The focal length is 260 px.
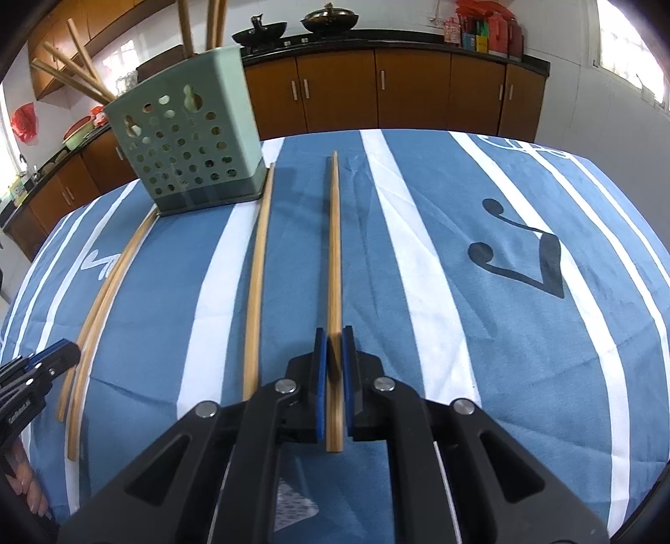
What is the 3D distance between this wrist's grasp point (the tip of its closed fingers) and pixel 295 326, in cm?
2.5

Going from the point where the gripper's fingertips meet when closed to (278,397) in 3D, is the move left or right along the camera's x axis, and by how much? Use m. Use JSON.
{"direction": "left", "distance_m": 0.018}

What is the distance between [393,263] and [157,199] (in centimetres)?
24.1

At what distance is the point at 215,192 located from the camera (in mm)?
215

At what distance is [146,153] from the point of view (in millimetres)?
171

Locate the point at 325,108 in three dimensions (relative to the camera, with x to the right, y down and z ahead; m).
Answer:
(-0.044, -0.829, 1.109)

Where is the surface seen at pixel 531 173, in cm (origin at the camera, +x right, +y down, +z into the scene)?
(24.6, -12.3, 23.3)

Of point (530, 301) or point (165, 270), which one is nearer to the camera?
point (530, 301)

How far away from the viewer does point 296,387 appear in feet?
0.247

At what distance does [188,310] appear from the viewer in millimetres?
151

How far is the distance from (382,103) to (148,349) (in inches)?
54.74

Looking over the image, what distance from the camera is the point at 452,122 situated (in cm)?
117.7

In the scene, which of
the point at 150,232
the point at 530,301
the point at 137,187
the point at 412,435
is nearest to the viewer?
the point at 412,435

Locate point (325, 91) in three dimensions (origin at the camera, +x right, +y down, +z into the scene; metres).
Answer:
(-0.043, -0.889, 1.033)

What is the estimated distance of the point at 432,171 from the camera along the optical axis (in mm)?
232

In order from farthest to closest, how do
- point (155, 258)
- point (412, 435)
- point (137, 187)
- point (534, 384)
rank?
point (137, 187) → point (155, 258) → point (534, 384) → point (412, 435)

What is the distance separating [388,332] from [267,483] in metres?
0.102

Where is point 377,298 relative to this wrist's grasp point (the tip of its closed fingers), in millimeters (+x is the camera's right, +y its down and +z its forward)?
(24, -22, 15)

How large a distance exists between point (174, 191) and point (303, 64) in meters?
1.140

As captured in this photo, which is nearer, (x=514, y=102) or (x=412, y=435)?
(x=412, y=435)

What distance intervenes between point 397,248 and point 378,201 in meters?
0.055

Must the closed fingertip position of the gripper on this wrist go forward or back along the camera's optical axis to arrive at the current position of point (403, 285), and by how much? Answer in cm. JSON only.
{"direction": "forward", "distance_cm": 2.0}

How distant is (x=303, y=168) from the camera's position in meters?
0.251

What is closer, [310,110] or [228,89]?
[228,89]

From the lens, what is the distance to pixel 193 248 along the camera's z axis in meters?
0.190

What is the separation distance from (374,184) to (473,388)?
0.597ft

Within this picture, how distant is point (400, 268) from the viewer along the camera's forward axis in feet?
0.514
